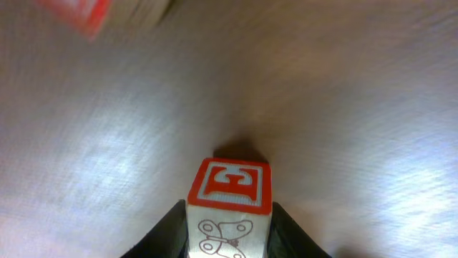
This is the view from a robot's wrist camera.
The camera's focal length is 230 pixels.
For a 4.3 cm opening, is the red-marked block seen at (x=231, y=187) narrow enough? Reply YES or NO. YES
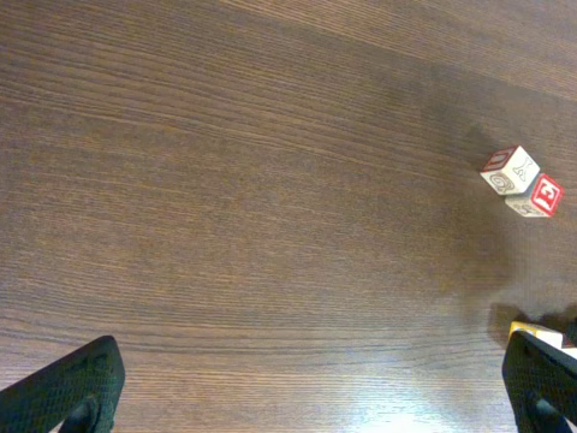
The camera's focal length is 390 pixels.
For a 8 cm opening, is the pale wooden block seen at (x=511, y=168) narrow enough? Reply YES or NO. YES
